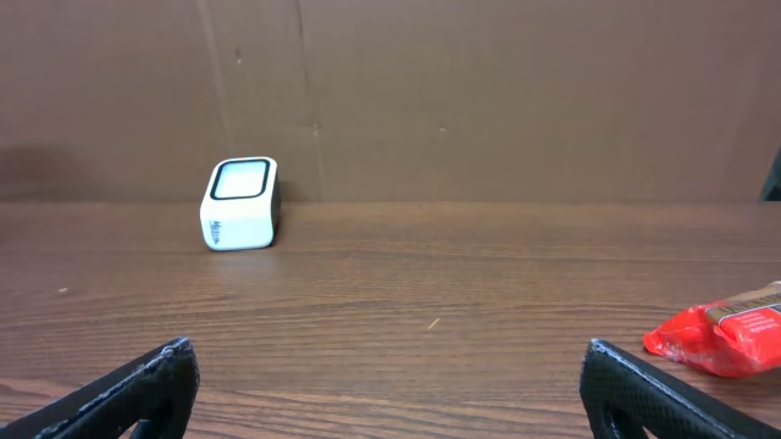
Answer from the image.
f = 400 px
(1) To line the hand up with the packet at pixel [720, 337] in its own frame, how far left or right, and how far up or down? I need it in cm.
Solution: right: 23.4cm, then down: 12.0cm
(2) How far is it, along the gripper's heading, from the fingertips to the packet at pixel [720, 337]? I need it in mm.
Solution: approximately 147mm
